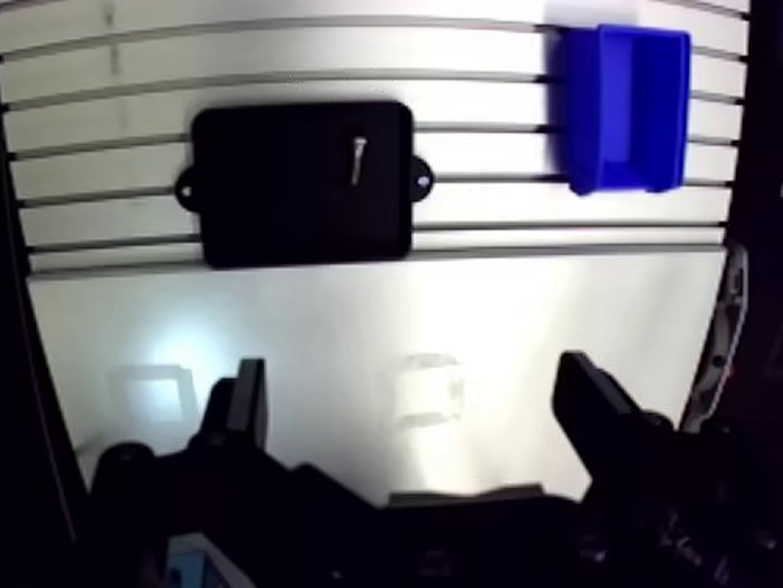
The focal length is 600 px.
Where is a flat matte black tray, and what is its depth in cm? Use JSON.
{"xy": [272, 204], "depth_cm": 55.4}
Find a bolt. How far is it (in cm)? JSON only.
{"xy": [357, 154], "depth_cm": 53.4}
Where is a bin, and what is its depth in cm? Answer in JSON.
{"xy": [625, 105], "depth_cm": 52.8}
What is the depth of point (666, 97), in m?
0.482
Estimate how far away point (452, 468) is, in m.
0.704
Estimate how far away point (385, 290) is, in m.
0.601
